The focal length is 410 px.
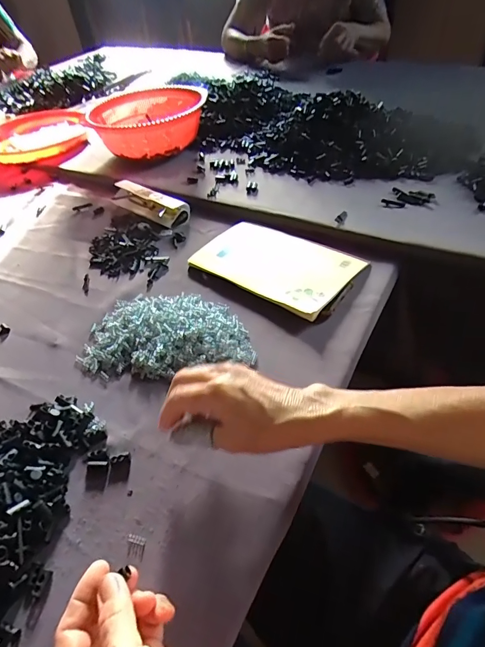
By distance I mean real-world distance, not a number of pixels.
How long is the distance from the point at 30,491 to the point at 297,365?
0.28m

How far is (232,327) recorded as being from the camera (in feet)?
1.56

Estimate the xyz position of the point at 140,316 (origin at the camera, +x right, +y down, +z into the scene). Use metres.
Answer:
(-0.121, -0.008, 0.487)

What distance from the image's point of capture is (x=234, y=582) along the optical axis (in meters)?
0.31

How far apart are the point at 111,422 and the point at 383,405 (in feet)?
0.85

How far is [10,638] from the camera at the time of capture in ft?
0.95

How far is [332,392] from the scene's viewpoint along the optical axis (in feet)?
1.09

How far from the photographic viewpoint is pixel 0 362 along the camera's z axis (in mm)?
486

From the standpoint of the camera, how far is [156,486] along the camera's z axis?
1.184ft

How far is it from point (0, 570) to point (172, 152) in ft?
2.36

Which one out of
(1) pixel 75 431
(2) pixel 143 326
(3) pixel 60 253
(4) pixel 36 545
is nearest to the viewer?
(4) pixel 36 545

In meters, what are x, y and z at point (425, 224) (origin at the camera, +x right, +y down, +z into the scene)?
(0.262, -0.142, 0.581)

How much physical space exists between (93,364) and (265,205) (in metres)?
0.37

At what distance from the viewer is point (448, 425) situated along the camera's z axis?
31.4 cm

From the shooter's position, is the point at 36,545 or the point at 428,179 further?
the point at 428,179

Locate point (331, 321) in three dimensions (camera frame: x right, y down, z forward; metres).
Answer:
(0.106, -0.002, 0.483)

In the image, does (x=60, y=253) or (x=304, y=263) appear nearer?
(x=304, y=263)

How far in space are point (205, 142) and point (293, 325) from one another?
1.784 feet

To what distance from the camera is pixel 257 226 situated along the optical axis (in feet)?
2.08

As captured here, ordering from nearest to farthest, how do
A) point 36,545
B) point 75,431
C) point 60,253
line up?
point 36,545 → point 75,431 → point 60,253

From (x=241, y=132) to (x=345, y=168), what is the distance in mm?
270

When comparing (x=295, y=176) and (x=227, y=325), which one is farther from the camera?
(x=295, y=176)

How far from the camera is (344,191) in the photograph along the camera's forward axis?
67.0 cm
